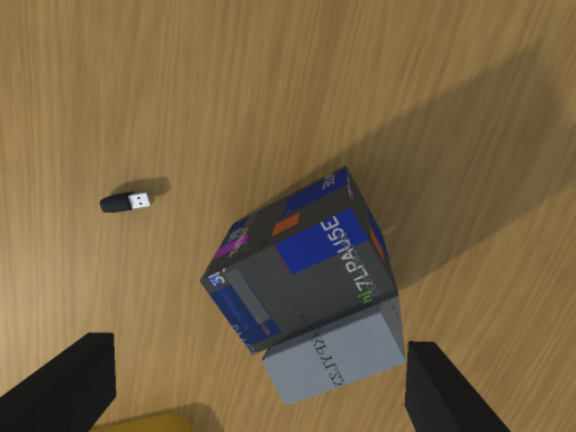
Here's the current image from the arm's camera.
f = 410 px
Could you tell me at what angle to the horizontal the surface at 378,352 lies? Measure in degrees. approximately 14 deg
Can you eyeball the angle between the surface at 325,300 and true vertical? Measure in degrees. approximately 90 deg
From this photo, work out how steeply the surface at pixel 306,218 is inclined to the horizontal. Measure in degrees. approximately 90 deg
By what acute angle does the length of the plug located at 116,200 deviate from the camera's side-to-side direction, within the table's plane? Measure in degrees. approximately 11 deg
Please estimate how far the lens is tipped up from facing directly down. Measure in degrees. approximately 23 deg
